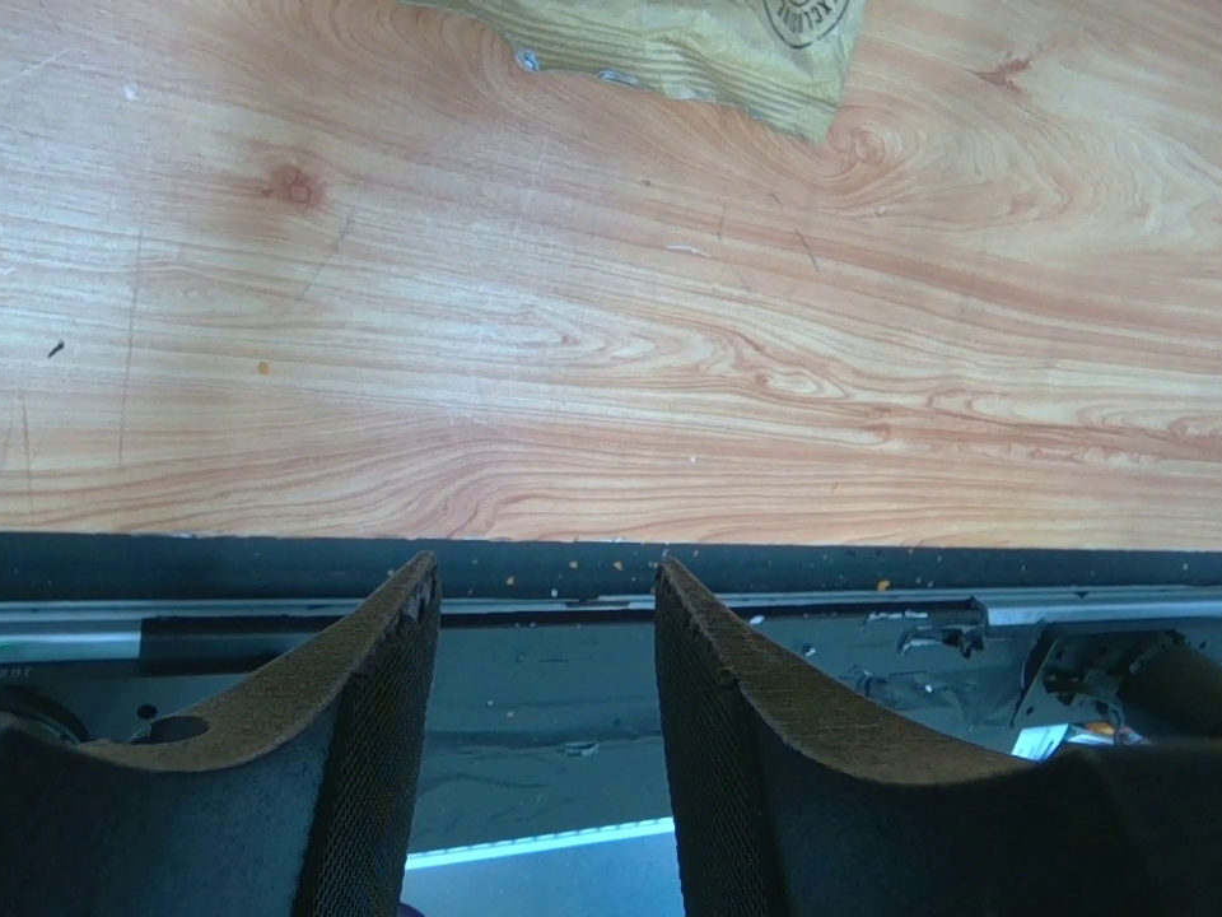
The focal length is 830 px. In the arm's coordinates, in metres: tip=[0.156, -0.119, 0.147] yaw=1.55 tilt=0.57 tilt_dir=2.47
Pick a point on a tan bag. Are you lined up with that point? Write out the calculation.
Tan bag: pixel (738, 52)
Spot straight below the gripper: (393, 352)
Offset right in the image ≈ 0.099 m
Offset up in the image ≈ 0.089 m
Image right, in the arm's axes = (cos(yaw), sin(yaw)) = (cos(1.55), sin(1.55)) = (0.021, 1.000)
Image up, in the arm's axes = (-sin(yaw), cos(yaw)) = (-1.000, 0.021)
Move = offset right * image right + offset up * image up = 0.099 * (0.021, 1.000) + 0.089 * (-1.000, 0.021) = (-0.087, 0.101) m
New position = tip + move = (0.156, -0.119) + (-0.087, 0.101) = (0.069, -0.018) m
Length of the move = sqrt((-0.087)^2 + 0.101^2) = 0.133 m
Lined up (within 0.02 m)? 0.133 >= 0.02, so no
